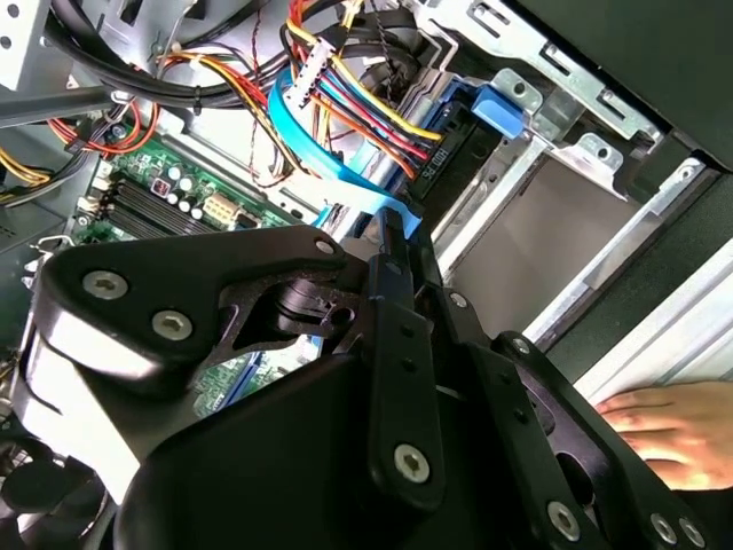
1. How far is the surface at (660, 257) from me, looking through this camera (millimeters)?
148 millimeters
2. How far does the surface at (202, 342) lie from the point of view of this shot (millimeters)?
70 millimeters
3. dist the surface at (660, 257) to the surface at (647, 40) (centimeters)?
6.7 centimeters
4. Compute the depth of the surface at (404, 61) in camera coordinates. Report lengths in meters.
0.232 meters
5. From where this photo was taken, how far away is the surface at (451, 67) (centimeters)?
16.4 centimeters
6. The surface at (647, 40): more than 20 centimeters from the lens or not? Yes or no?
no
